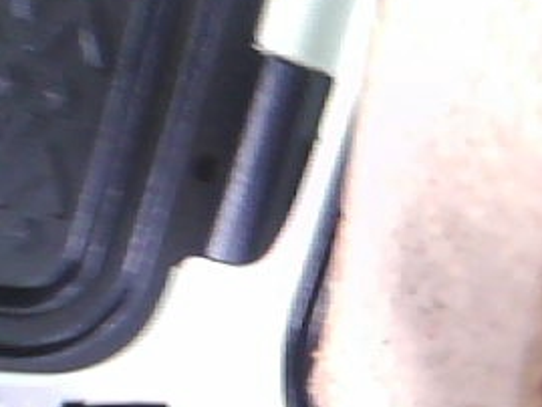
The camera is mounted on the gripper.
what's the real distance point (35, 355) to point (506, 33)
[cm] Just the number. 15.7
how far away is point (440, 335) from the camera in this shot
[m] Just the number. 0.131
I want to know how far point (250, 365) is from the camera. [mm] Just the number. 348
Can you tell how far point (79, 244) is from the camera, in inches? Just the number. 9.3
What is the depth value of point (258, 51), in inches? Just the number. 9.4
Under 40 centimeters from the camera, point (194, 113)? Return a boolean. True
